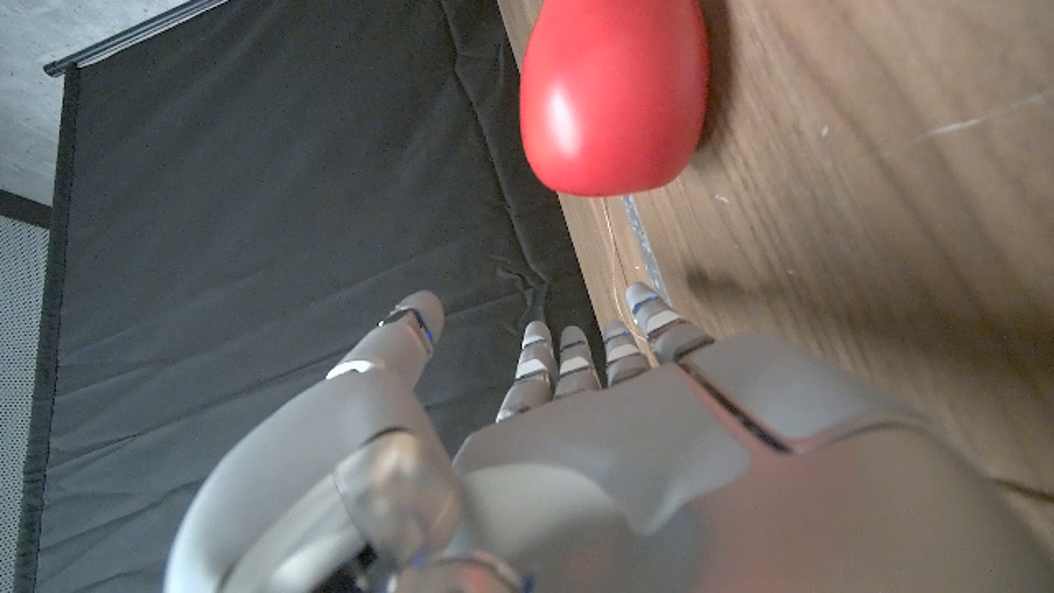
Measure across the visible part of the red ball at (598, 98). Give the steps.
Real size ≈ 6.7 cm
Opposite edges: (521, 98), (705, 98)
Size in pixels = 705 - 521 = 184 px
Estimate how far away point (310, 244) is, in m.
0.58
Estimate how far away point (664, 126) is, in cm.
12.8
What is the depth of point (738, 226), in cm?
15.2
